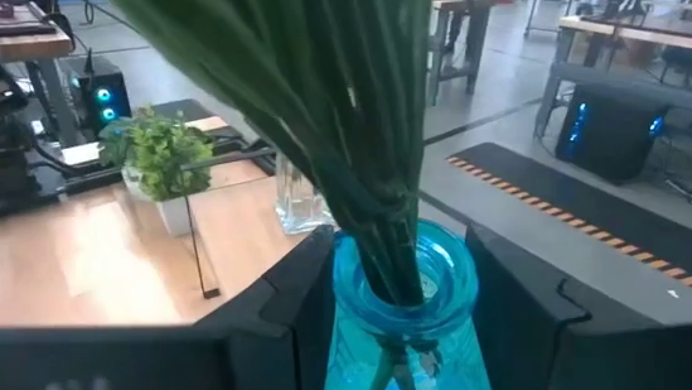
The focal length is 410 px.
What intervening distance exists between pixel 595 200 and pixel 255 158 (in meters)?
2.352

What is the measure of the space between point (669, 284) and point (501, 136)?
151.4cm

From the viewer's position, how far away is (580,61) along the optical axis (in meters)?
2.701

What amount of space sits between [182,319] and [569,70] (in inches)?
118.02

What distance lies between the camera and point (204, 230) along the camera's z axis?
37.1 centimetres

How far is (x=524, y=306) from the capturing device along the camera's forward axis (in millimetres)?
68

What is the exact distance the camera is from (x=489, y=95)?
11.801 feet

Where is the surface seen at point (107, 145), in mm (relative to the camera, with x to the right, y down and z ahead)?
(-344, -72, 588)

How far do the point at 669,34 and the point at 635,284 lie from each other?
51.04 inches

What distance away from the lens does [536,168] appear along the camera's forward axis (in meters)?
2.667

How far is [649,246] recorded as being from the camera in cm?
204.2

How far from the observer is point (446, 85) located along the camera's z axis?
378.8 cm

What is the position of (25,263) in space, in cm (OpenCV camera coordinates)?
(-41.3, 8.7, 52.9)

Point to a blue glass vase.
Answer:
(407,322)

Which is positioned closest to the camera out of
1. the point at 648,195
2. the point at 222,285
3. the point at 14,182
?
the point at 222,285

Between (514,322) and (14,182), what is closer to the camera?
(514,322)

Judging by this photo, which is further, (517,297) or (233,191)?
(233,191)

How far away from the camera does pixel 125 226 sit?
60.0cm
